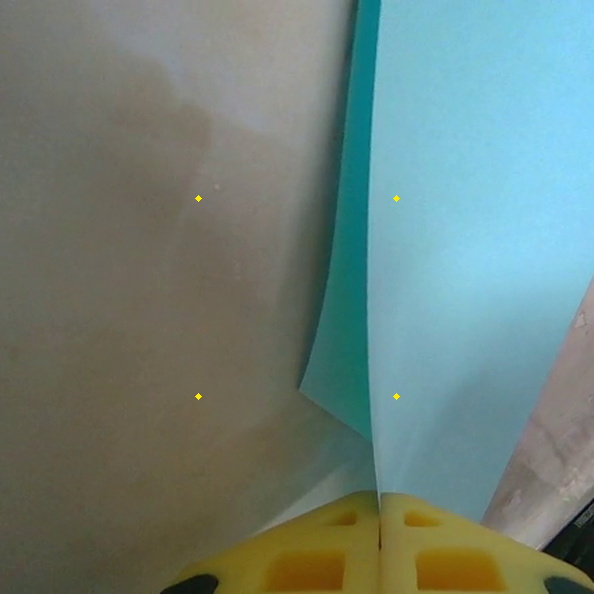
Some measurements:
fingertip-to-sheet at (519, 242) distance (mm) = 60
